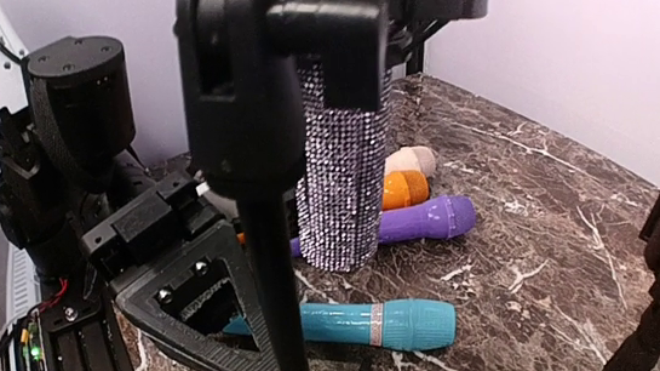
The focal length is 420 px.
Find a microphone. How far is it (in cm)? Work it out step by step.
Position in the image: (399, 325)
Edges: (378, 303), (378, 346)
Size in pixels = 346 - 303 = 43 px
Real size ≈ 3.5 cm
Distance from the camera = focal length * real size / size in pixels = 420 * 3.5 / 43 = 34.2 cm
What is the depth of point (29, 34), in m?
0.470
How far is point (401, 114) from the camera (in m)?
0.687
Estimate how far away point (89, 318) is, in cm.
37.3
